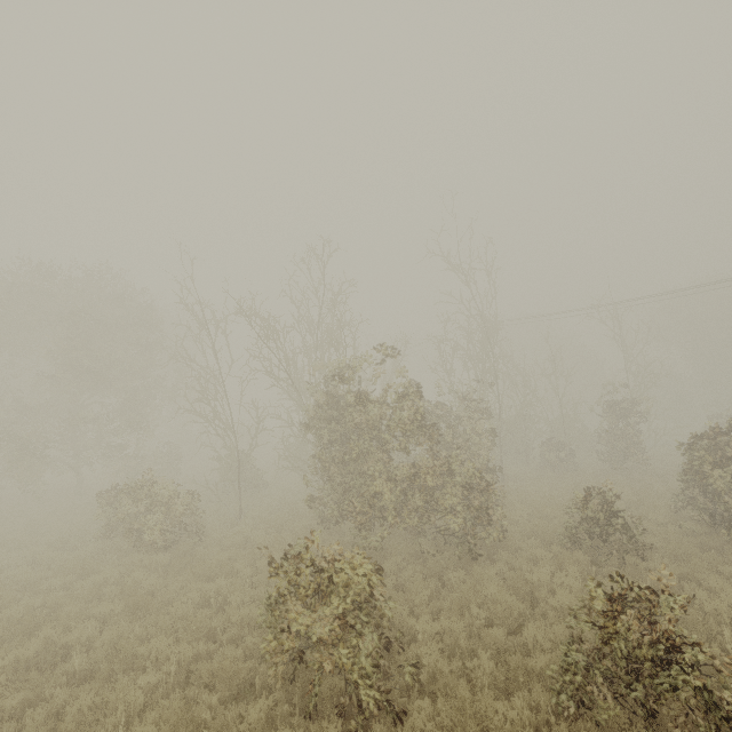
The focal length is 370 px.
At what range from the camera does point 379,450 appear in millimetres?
11344

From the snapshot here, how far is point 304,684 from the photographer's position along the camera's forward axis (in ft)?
19.7

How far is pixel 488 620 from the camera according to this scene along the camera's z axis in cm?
800

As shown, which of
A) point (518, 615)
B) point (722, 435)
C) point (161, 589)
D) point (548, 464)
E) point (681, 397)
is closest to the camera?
point (518, 615)

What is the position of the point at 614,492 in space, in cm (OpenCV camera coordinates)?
(704, 357, 1035)

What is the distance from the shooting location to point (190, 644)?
24.0ft

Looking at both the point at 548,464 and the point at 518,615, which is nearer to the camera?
the point at 518,615

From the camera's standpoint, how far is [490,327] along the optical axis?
69.6 ft

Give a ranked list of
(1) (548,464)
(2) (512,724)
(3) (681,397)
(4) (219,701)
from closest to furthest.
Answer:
(2) (512,724)
(4) (219,701)
(1) (548,464)
(3) (681,397)

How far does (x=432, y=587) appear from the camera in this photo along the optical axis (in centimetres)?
874

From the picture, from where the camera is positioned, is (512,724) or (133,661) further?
(133,661)

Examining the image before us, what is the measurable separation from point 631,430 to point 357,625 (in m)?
20.7

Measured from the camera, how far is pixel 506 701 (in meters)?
5.39

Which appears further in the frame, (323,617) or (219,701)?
(219,701)

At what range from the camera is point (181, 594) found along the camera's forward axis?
946cm

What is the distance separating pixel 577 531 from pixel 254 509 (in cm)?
1254

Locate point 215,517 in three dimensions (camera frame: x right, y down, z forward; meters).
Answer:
(-6.73, 6.78, 16.38)
